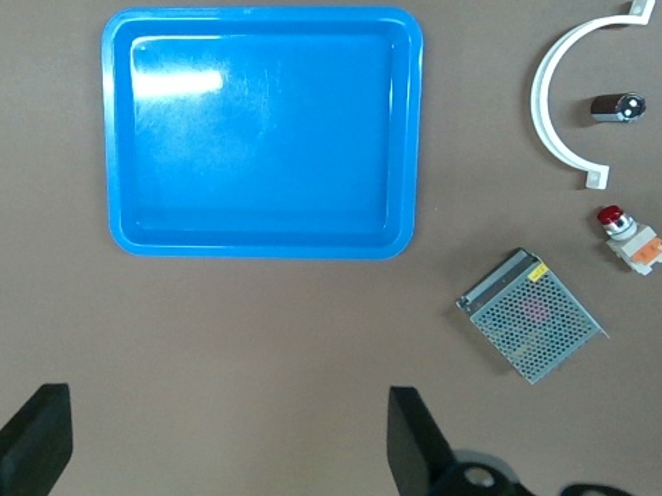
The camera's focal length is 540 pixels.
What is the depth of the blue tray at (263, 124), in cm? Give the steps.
Physical span ~ 33.1 cm
Edges: (106, 133), (417, 133)
Span in the image = 417 - 106 = 311 px
Depth = focal length * physical span / span in the image = 540 * 33.1 / 311 = 57.5 cm
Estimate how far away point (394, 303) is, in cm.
62.9
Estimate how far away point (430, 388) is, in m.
0.647
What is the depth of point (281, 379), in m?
0.651
